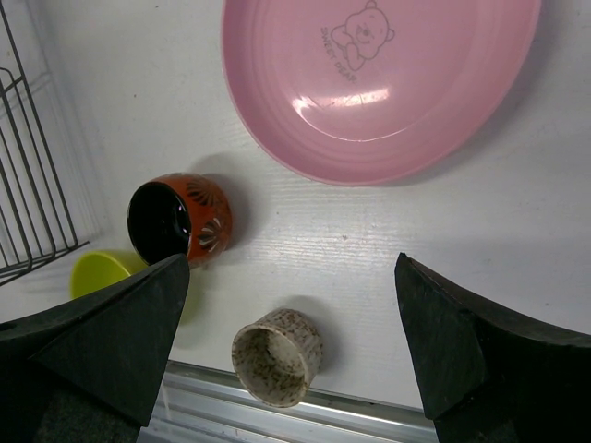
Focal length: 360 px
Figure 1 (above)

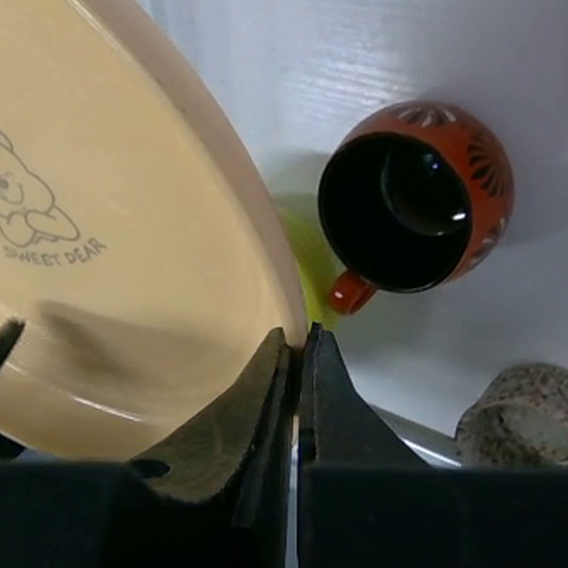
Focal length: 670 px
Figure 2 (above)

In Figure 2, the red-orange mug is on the right.
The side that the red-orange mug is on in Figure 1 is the left.
